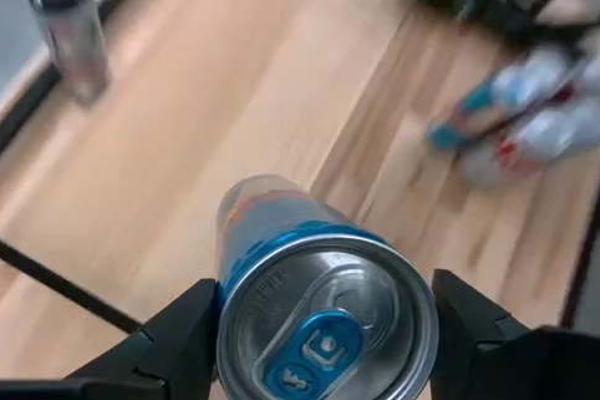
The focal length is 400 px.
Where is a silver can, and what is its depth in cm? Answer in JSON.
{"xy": [329, 332], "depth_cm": 8.5}
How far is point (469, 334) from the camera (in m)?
0.069
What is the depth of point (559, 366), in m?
0.046
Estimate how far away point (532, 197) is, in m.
0.583
